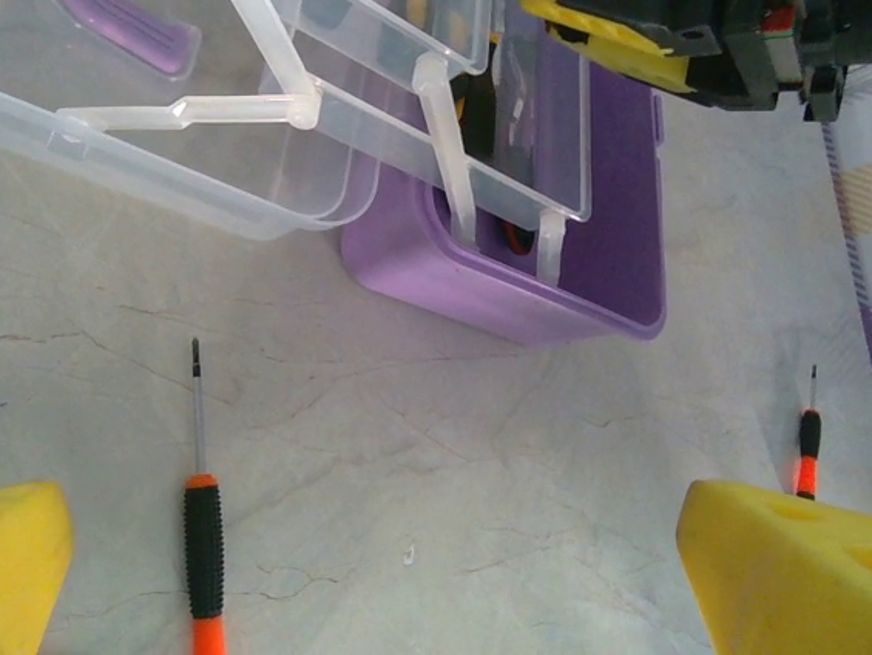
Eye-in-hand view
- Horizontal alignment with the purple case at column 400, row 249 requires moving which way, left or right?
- right
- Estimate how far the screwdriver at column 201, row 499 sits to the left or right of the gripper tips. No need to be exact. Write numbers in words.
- left by six centimetres
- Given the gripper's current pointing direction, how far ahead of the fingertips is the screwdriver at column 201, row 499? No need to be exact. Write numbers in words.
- nine centimetres
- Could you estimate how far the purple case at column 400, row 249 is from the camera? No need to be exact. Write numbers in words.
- twenty-four centimetres
